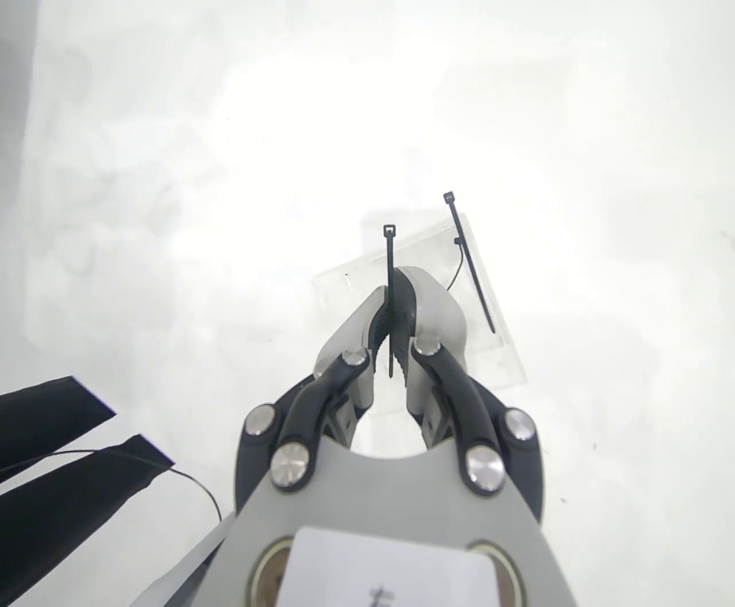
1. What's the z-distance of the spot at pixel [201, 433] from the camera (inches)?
9.8
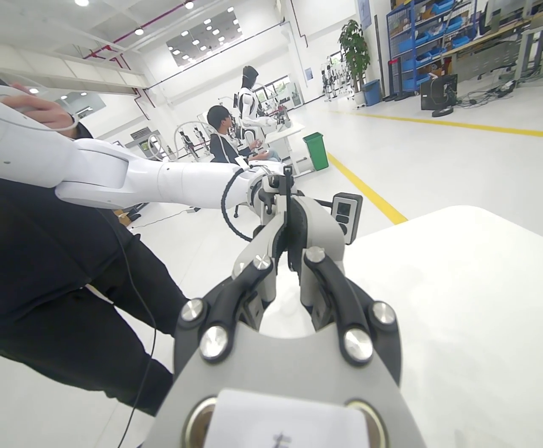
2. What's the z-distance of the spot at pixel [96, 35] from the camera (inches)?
159.6
